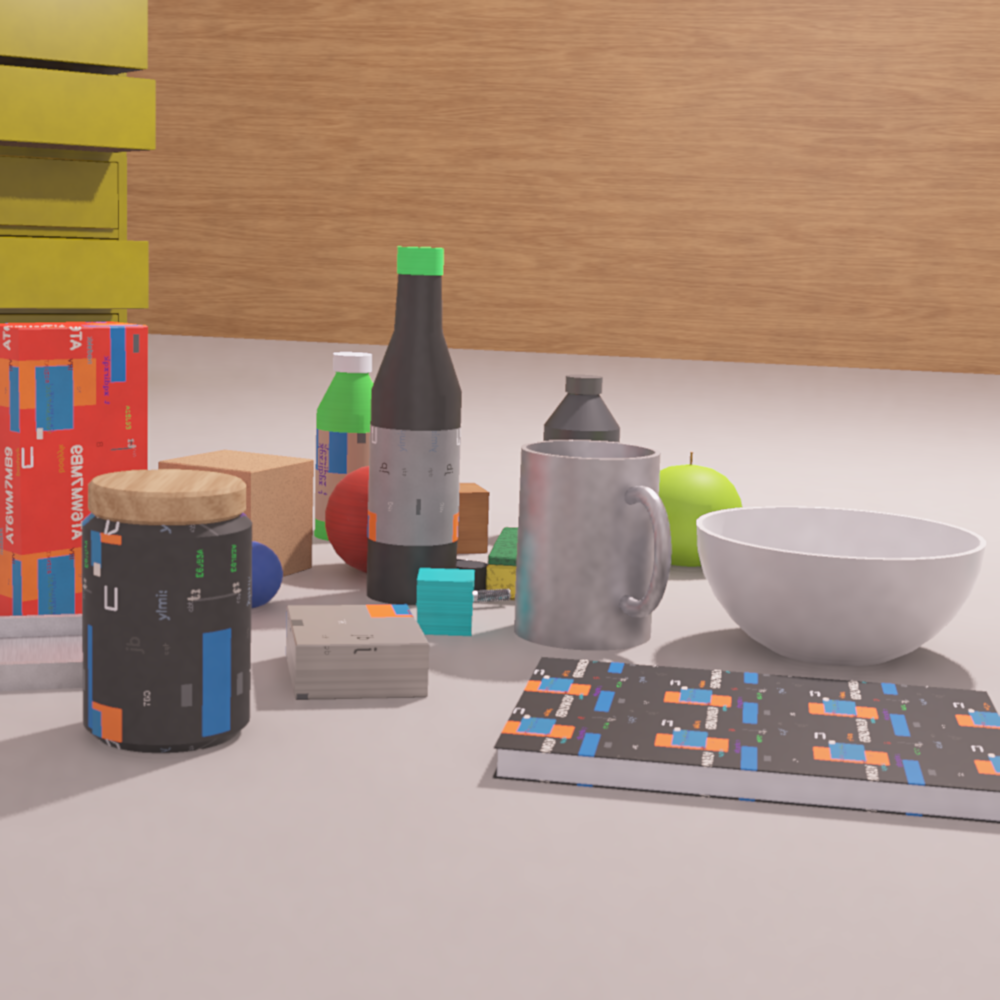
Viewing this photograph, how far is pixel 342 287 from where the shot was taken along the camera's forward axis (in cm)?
340.4

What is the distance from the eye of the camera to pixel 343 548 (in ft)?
3.620

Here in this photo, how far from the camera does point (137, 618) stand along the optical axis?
714 millimetres

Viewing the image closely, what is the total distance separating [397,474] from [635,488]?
177 mm

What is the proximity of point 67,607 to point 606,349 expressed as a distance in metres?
2.448

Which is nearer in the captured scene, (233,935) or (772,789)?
(233,935)

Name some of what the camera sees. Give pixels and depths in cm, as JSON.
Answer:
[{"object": "bowl", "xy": [838, 590], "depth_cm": 87.5}, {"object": "box", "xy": [356, 652], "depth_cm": 82.2}]

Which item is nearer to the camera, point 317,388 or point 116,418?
point 116,418

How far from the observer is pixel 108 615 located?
71.9 cm

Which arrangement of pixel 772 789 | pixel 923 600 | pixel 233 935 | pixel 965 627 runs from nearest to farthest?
pixel 233 935 → pixel 772 789 → pixel 923 600 → pixel 965 627

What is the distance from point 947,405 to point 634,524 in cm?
172.1

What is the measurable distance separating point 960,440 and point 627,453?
1.189 meters

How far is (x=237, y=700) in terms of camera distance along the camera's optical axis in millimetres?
744

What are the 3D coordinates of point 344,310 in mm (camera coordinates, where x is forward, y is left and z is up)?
(3411, 334, 407)

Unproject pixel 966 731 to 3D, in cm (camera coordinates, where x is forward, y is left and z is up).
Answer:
(75.9, -22.3, -11.1)

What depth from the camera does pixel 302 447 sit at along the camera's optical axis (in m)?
1.771

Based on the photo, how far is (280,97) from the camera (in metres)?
3.362

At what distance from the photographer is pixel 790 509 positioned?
3.382 feet
